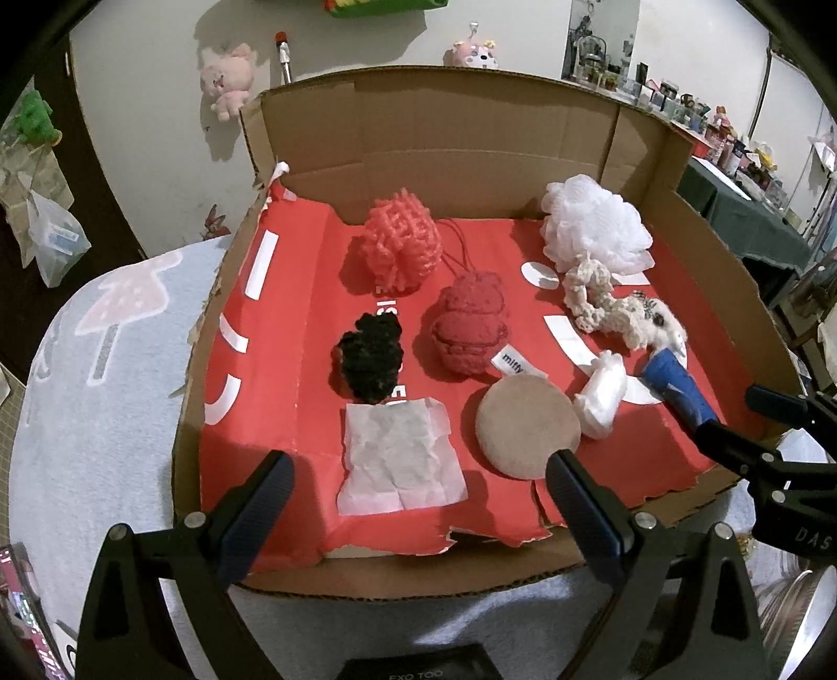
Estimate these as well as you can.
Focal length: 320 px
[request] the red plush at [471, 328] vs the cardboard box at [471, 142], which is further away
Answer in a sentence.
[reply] The cardboard box is more distant.
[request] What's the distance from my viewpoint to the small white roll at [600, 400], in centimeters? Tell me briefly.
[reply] 14.5 centimeters from the camera.
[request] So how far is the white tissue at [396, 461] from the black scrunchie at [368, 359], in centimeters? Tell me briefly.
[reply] Estimated: 5.0 centimeters.
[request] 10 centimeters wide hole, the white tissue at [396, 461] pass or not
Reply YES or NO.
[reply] YES.
